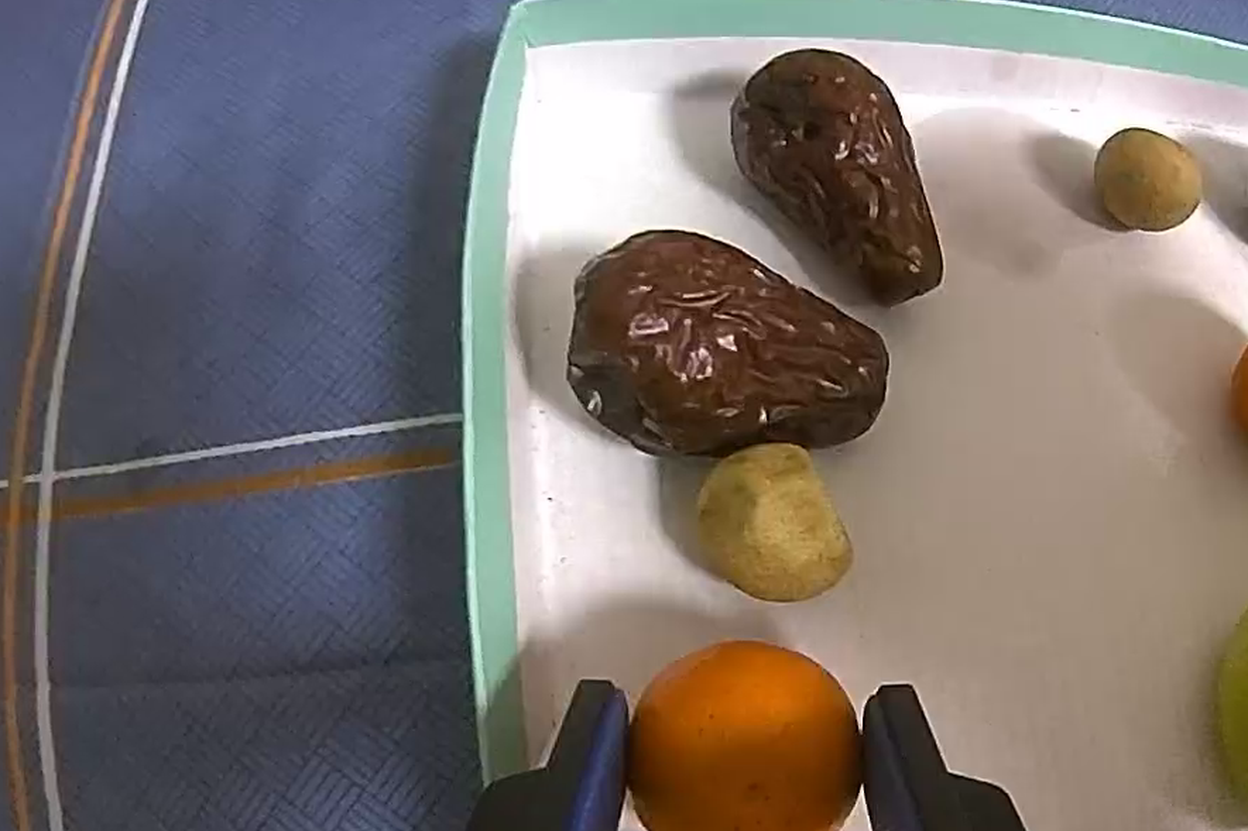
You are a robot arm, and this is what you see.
Query: Which side of the image has the blue checked cloth near (157, 191) in it, right or left?
Result: Left.
Query: If you crop this photo a little at a time from the bottom edge, which of the small round yellow-green fruit near (1148, 179) or the wrinkled dark-brown avocado near (724, 346) gets cut off first?
Result: The wrinkled dark-brown avocado.
Query: If a strip of tape covers one side edge of the picture far enough to hide the small round yellow-green fruit near (1148, 179) but not the wrinkled dark-brown avocado near (724, 346), which edge is it on: left or right?
Result: Right.
Query: Suppose the white tray near (1046, 21) gets nudged to the right in the picture; would it end up more centred?
Result: No.
Query: Suppose a haze effect is added that grows stronger toward the bottom of the picture; which of the orange near (746, 758) or the wrinkled dark-brown avocado near (724, 346) looks hazier?
Result: The orange.
